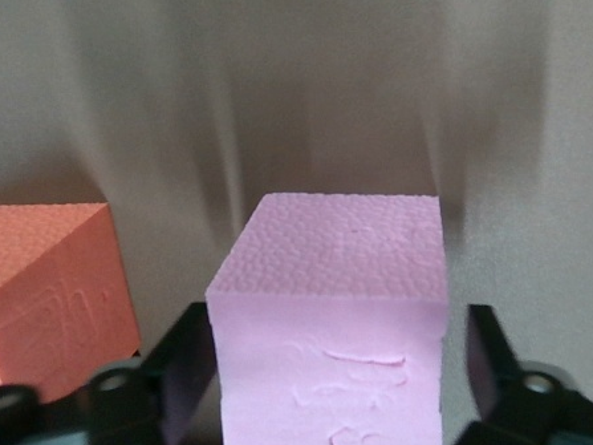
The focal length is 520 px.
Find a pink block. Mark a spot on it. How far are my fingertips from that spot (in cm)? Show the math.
Where the fingertips would meet: at (340, 341), depth ≈ 16.4 cm
Pink block: at (329, 294), depth ≈ 12.0 cm
Ahead = object depth - fingertip depth = 12.0 - 16.4 = -4.4 cm
Right of the fingertips ≈ 0.0 cm
Down from the fingertips ≈ -2.8 cm
Distance = √(ahead² + right² + down²) = √((-4.4)² + 0.0² + (-2.8)²) = 5.2 cm
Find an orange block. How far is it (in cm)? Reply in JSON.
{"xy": [37, 299], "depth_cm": 15.1}
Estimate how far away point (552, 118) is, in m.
0.163
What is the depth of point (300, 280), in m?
0.125
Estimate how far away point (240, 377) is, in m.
0.127
